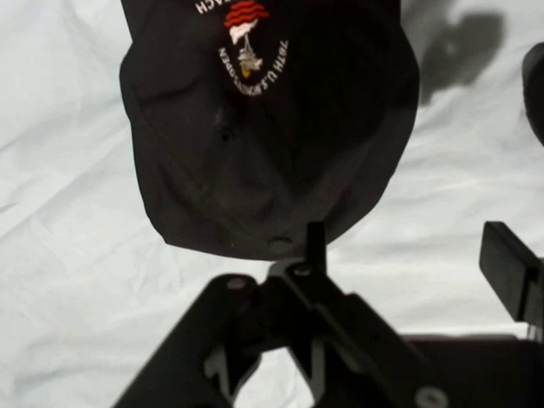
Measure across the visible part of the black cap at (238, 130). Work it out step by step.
Actual size ~ 16.8 cm
Endpoints: (132, 130), (411, 130)
Size in the image = 411 - 132 = 279 px
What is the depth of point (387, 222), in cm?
33.9
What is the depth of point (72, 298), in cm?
42.5
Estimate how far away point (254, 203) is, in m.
0.231
